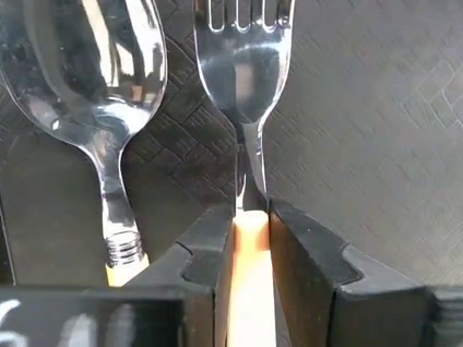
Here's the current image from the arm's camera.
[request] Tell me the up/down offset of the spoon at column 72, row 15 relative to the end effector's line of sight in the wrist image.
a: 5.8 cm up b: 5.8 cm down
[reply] a
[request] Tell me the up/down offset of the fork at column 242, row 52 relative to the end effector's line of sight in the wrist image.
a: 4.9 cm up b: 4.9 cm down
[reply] a
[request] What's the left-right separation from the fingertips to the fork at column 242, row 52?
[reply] 0.5 cm to the left.
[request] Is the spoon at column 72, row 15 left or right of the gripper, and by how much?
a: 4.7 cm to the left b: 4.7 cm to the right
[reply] a
